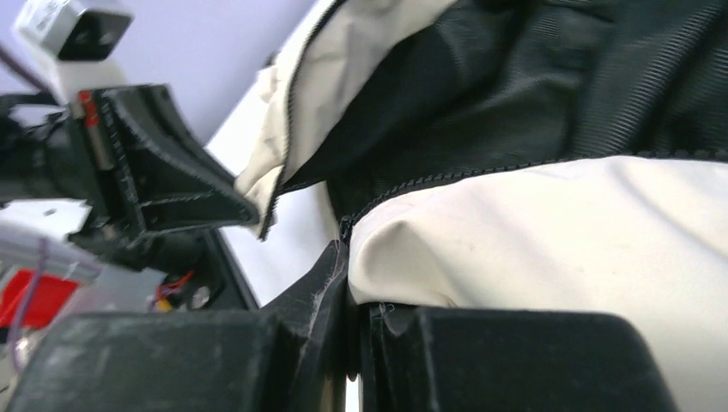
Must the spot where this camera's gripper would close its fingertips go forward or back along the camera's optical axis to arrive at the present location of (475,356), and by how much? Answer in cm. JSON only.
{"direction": "back", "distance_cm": 11.6}

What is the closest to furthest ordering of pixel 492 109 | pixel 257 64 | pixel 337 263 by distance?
pixel 337 263 < pixel 492 109 < pixel 257 64

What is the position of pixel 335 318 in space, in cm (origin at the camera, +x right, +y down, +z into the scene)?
(-0.6, 2.6, 8.5)

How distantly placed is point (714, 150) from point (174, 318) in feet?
0.895

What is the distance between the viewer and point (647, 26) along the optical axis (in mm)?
248

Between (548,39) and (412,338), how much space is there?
359mm

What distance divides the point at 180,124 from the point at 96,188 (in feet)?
0.236

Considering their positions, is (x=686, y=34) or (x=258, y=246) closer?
(x=686, y=34)

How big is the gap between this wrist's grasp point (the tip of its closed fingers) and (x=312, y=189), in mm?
319

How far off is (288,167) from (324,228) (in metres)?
0.161

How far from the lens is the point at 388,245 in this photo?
0.325 feet

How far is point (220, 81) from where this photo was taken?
0.719 metres

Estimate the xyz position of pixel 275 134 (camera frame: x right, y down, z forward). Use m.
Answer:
(-0.057, -0.046, 0.247)

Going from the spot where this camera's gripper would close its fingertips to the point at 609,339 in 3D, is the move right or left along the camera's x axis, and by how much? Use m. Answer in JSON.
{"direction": "right", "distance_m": 0.026}

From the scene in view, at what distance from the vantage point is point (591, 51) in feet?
0.955

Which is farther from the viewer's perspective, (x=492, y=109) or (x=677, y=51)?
(x=492, y=109)

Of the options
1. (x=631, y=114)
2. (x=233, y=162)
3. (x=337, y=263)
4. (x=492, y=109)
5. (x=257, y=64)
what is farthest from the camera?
(x=257, y=64)

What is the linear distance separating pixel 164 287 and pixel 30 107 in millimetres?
337

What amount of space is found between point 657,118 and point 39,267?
946 mm

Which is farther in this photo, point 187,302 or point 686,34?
point 187,302

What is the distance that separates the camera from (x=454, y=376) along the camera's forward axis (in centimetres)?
3.4

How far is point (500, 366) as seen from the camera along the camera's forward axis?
3.2cm

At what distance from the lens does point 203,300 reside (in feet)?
1.596

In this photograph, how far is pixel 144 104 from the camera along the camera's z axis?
0.829 ft

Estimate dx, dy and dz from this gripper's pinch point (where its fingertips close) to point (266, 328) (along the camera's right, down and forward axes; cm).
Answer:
(-0.8, -0.5, -10.9)

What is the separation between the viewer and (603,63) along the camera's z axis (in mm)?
255

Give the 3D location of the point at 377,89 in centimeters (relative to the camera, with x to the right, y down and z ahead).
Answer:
(1.4, -9.6, 31.2)
